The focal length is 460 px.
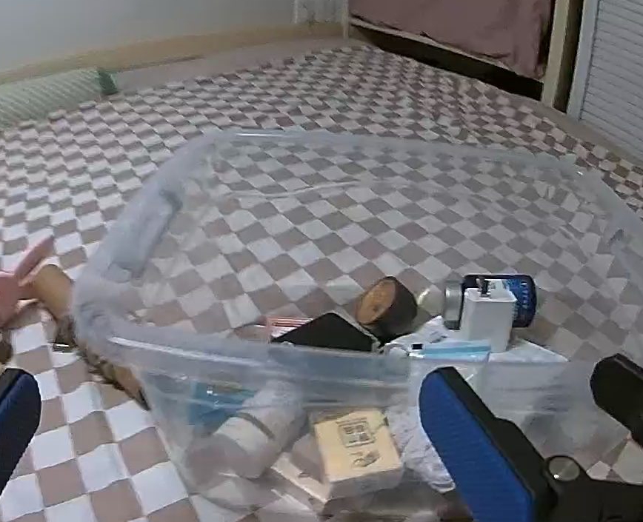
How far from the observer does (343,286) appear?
52.8cm

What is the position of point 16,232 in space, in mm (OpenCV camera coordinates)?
(-434, -39, 547)

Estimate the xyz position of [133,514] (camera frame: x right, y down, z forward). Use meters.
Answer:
(-0.131, 0.195, 0.283)

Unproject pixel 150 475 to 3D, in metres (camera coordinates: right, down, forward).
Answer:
(-0.128, 0.173, 0.314)

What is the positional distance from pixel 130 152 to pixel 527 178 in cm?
67.9

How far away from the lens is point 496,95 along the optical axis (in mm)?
1082

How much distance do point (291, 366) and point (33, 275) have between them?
39.1cm

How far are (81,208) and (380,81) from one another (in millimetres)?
839

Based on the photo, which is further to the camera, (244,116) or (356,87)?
(356,87)

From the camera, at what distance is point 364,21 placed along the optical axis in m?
1.424

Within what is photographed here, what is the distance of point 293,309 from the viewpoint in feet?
1.618

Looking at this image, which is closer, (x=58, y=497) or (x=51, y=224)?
(x=58, y=497)

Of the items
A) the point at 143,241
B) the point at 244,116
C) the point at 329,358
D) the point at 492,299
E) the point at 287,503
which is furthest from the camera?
the point at 244,116

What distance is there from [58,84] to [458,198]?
3.273 ft

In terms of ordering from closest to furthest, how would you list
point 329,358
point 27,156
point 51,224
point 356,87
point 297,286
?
point 329,358 < point 297,286 < point 51,224 < point 27,156 < point 356,87

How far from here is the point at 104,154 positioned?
763 mm

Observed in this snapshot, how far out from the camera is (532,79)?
1.040 meters

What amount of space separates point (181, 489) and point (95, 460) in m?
0.077

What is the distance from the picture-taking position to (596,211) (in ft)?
1.140

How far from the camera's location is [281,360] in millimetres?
177

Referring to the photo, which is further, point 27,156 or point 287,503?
point 27,156

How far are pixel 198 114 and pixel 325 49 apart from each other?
614 millimetres

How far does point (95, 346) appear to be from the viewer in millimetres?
176
